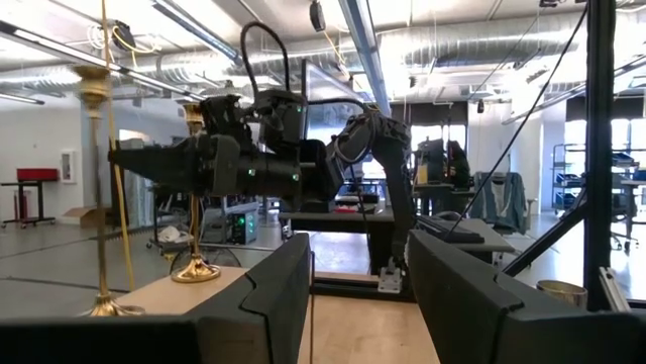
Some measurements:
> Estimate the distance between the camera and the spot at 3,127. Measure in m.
5.34 m
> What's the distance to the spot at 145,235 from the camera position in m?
5.15 m
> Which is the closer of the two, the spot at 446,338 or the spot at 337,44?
the spot at 446,338
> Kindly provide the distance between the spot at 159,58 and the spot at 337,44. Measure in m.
2.48 m
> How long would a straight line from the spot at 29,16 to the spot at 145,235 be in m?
3.10 m
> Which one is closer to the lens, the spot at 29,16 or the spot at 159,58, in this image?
the spot at 29,16
